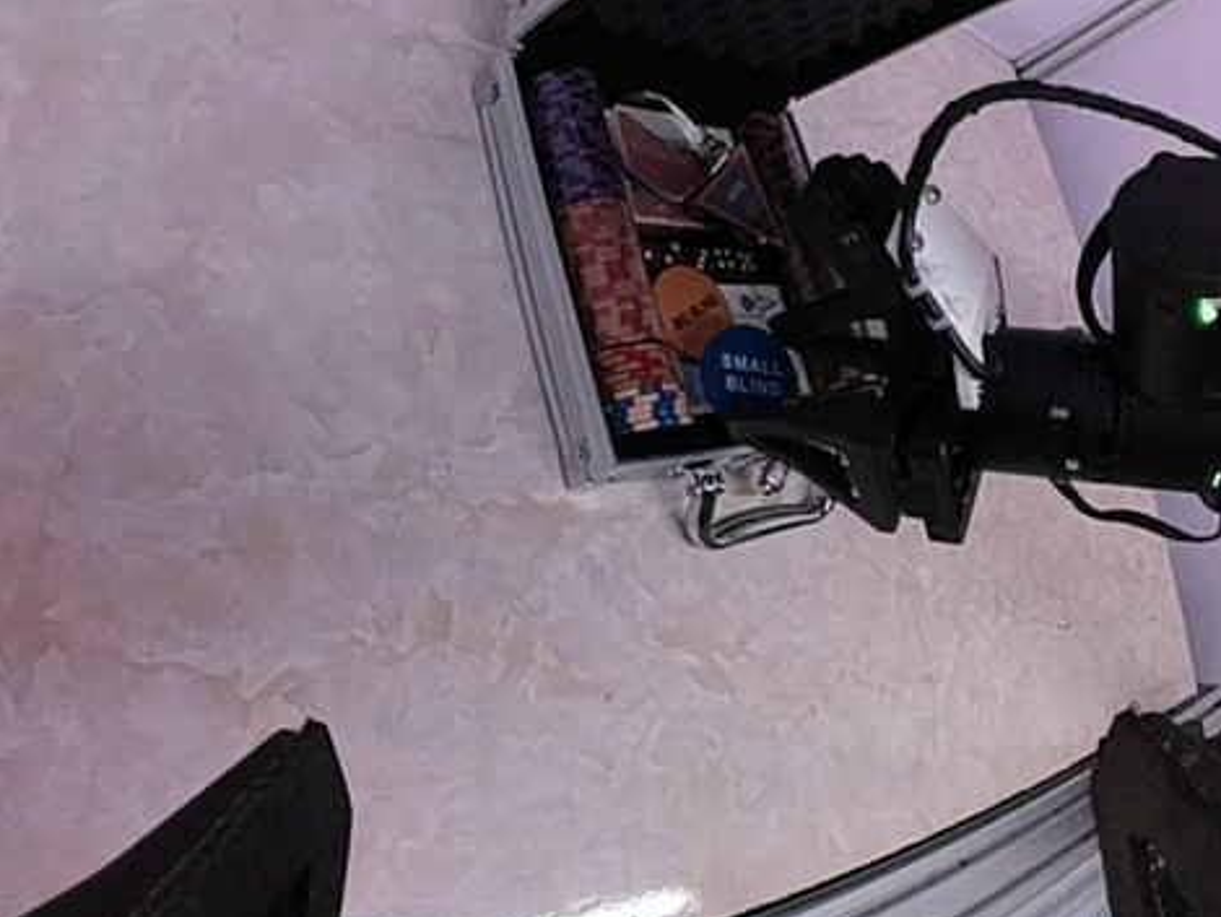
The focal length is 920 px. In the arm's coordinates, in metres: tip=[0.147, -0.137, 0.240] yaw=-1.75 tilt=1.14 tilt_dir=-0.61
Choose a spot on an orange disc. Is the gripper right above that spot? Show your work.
Orange disc: at (684, 284)
Going straight down, the gripper lands at: (232, 766)
Offset right in the picture ≈ 0.164 m
Offset up in the picture ≈ 0.231 m
Picture right, in the arm's axes = (cos(yaw), sin(yaw)) = (cos(-1.75), sin(-1.75)) = (-0.178, -0.984)
Picture up, in the arm's axes = (-sin(yaw), cos(yaw)) = (0.984, -0.178)
Move = offset right * picture right + offset up * picture up = 0.164 * (-0.178, -0.984) + 0.231 * (0.984, -0.178) = (0.198, -0.202) m
Target = tip + move = (0.147, -0.137) + (0.198, -0.202) = (0.345, -0.339) m
Distance to move = sqrt(0.198^2 + (-0.202)^2) = 0.283 m
Lined up (within 0.02 m)? 0.283 >= 0.02, so no
